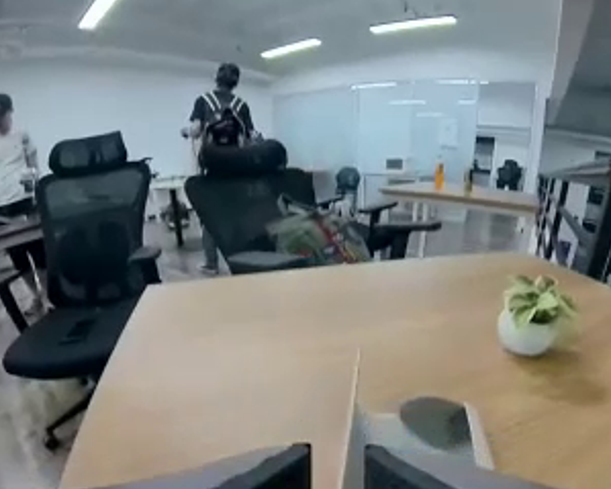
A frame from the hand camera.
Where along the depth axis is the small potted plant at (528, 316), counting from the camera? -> 0.24 m.
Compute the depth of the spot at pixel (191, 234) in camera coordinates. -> 4.34 m.
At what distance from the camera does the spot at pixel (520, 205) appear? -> 1.50 m.
